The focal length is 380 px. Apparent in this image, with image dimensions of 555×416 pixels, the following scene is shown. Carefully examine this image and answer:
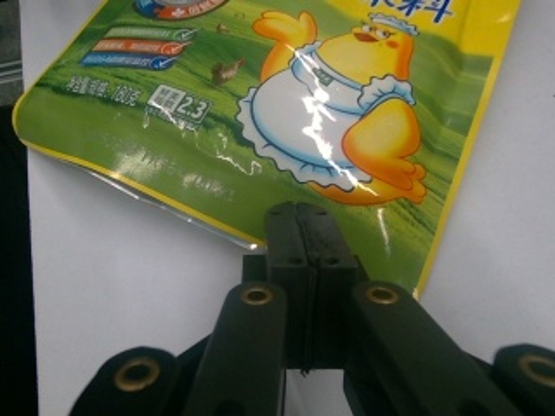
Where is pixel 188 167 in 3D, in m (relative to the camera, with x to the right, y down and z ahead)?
(-0.024, -0.011, 0.101)

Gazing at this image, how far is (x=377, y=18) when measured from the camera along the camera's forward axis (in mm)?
138

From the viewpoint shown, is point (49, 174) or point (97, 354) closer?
point (97, 354)

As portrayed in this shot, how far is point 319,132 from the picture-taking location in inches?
4.23

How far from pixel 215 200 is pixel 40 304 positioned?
2.30 inches

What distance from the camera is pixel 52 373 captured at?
0.10 meters

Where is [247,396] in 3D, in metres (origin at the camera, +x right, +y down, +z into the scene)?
(-0.004, 0.023, 0.046)

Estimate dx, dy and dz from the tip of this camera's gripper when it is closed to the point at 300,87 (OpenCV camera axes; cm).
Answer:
(0.3, -4.3, 0.1)

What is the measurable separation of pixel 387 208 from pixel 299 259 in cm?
4.3

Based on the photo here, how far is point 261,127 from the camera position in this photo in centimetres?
10.6

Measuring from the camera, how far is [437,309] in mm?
107

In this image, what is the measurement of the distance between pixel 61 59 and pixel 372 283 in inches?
5.04

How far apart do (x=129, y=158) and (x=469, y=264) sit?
0.340 ft

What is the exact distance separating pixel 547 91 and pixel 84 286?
0.18 m

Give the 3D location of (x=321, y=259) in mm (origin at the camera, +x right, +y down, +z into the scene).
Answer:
(8, 10, 71)

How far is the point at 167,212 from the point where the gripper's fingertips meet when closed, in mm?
40

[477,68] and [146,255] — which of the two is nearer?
[146,255]

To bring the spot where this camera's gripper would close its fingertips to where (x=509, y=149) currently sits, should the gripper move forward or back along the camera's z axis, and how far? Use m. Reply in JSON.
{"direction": "forward", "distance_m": 0.023}

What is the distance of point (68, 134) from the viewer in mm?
112

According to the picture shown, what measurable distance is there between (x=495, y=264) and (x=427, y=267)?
0.03 m

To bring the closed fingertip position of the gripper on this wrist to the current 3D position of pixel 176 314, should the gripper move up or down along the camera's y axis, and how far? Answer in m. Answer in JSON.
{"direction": "down", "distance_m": 0.023}

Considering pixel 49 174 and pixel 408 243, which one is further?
pixel 49 174

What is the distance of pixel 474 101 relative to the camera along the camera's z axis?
0.13m

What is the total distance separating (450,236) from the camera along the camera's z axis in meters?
0.12

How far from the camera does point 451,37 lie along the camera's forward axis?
0.456 feet
